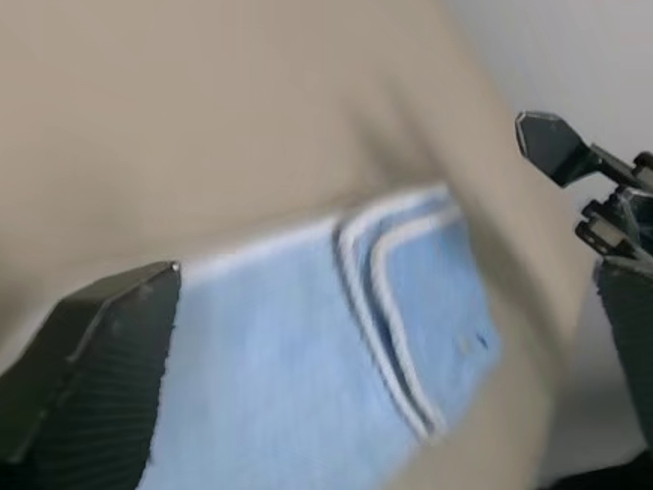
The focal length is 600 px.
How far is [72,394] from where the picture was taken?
6.3 cm

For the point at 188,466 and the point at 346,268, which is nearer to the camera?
the point at 188,466

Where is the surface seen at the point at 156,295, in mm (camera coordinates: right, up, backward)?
(-26, -8, -92)

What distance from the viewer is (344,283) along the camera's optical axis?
0.290 metres

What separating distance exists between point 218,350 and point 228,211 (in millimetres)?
64

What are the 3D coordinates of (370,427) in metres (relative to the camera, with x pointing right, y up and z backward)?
(0.020, -0.082, -0.268)

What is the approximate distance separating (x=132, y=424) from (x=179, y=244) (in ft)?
0.465

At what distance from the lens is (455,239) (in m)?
0.433

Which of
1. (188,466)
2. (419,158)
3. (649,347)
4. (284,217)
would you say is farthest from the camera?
(419,158)

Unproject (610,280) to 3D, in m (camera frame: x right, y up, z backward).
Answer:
(0.047, -0.006, -0.098)

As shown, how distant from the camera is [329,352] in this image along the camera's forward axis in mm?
261

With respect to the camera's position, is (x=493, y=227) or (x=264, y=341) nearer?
(x=264, y=341)

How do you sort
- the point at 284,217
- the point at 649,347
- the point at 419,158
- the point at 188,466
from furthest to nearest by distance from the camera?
the point at 419,158 → the point at 284,217 → the point at 188,466 → the point at 649,347

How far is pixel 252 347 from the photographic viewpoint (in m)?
0.223

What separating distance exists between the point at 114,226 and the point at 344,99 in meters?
0.222

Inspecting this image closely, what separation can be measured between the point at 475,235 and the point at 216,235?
0.286m

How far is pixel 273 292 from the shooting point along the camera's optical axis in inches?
9.64

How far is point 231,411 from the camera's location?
204 millimetres

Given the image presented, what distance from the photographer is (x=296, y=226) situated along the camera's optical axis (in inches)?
10.98

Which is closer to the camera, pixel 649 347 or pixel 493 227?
pixel 649 347

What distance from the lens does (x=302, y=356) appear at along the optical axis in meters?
0.245

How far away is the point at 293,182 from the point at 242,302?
8.8 centimetres

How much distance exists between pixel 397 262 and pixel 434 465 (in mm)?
111
